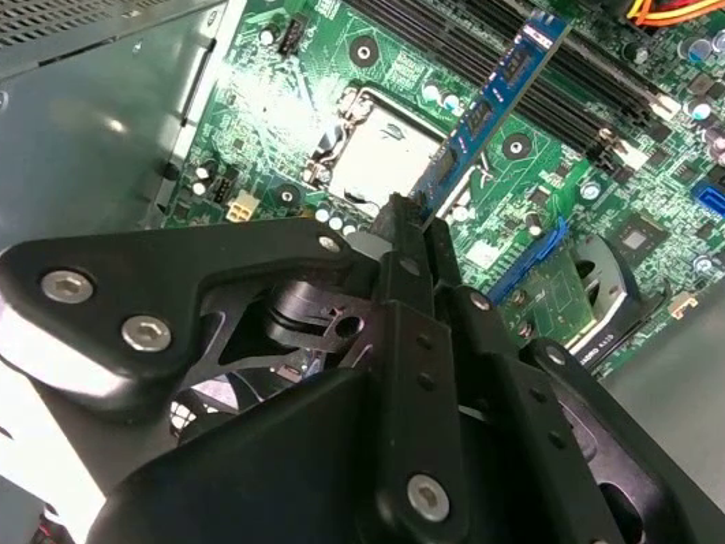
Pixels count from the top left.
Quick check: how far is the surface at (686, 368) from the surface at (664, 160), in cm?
9.6

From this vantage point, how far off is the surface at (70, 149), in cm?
15.3

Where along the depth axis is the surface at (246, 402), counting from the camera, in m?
0.237

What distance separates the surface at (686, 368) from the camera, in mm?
244

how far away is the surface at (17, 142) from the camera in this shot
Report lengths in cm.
12.4

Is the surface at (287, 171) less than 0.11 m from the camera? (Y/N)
N.

